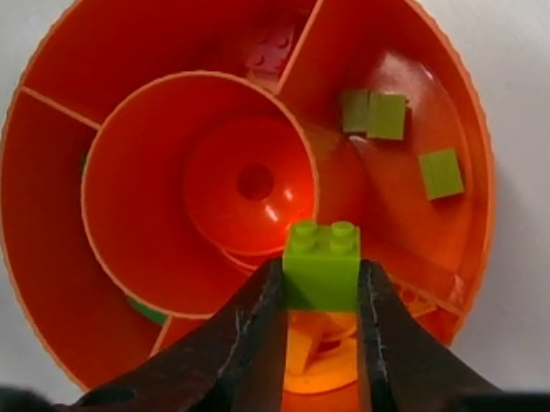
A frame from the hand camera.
[request] How wide does the hand have to open to take the lime green lego near <323, 255> (millimetres)?
[reply] 16
[request] need distance the glossy green lego brick near <386, 122> to the lime green lego near <323, 255>
Give it in millimetres.
[reply] 97
[request] please estimate depth for the glossy green lego brick near <386, 122>
Give it in millimetres.
[reply] 228
